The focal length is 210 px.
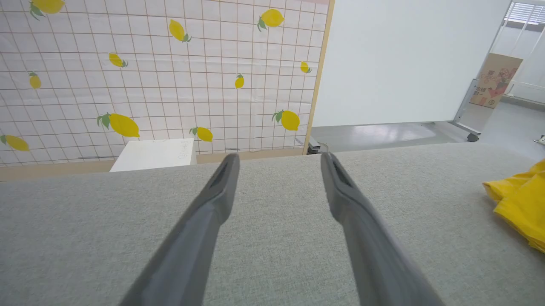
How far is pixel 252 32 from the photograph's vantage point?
64.4cm

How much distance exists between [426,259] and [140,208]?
0.936 feet

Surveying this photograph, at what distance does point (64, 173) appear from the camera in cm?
71.4

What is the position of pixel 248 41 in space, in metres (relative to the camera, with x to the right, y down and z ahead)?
(-0.073, -0.327, 0.655)

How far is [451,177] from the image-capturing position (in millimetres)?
309

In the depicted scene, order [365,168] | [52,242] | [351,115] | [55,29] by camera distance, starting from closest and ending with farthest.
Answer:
1. [52,242]
2. [365,168]
3. [55,29]
4. [351,115]

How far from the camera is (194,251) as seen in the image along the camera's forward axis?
6.2 centimetres

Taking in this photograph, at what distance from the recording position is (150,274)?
53 millimetres

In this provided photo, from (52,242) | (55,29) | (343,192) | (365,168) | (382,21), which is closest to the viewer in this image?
(343,192)

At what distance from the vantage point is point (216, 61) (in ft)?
2.167

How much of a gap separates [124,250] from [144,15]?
0.623 meters

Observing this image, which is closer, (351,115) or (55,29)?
(55,29)

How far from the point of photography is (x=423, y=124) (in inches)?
56.97

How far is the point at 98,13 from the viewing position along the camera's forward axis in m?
0.522

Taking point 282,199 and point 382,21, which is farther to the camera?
point 382,21

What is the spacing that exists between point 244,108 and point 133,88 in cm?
35.5

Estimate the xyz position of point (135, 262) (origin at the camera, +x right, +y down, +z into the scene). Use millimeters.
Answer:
(-112, 97, 166)

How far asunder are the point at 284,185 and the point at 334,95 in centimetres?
85.9

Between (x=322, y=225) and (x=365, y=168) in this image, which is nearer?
(x=322, y=225)

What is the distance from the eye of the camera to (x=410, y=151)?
0.395m

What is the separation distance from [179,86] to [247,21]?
29.4cm

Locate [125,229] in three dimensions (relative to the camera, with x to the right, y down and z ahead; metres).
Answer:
(-0.138, 0.080, 0.192)

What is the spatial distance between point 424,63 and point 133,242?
137.8 cm
